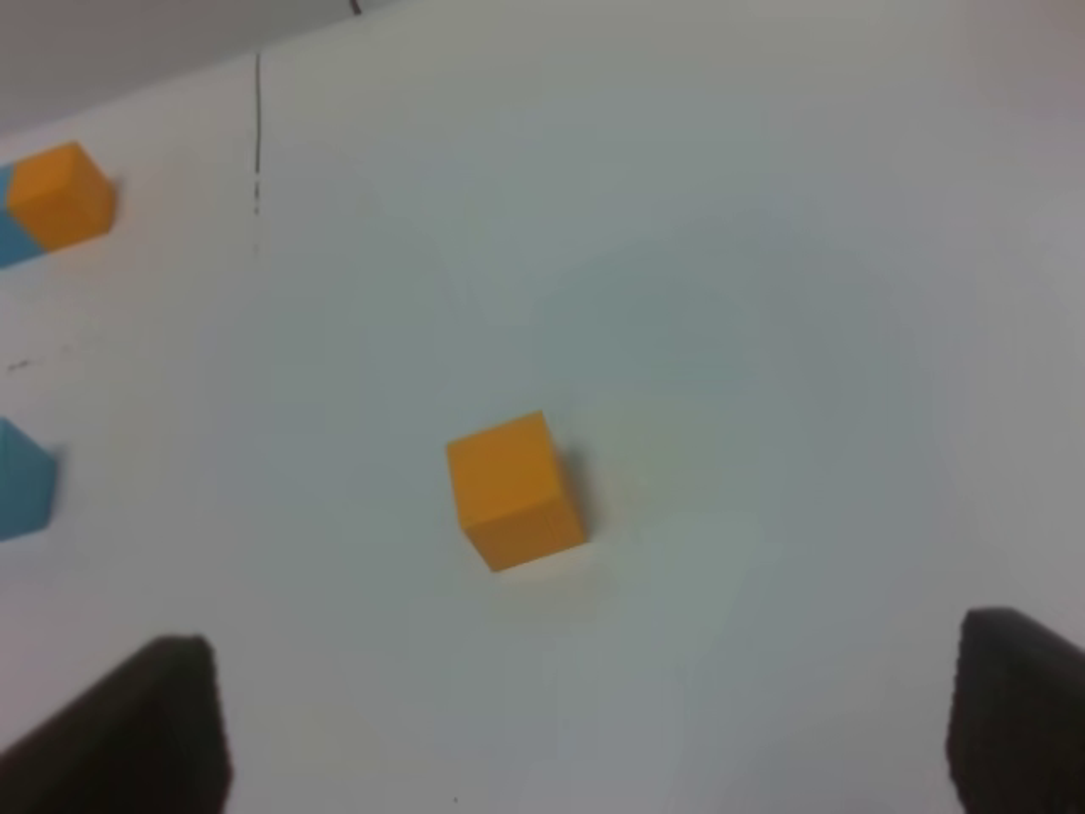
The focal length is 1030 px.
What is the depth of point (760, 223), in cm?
49.9
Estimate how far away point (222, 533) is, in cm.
45.0
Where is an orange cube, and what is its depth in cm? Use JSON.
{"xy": [512, 489], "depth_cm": 38.0}
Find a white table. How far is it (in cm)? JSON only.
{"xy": [763, 340], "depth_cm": 45.3}
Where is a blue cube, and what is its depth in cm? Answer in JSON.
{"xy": [21, 484], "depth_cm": 46.7}
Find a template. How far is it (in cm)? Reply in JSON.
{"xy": [63, 194], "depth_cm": 57.5}
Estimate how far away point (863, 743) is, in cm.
34.1
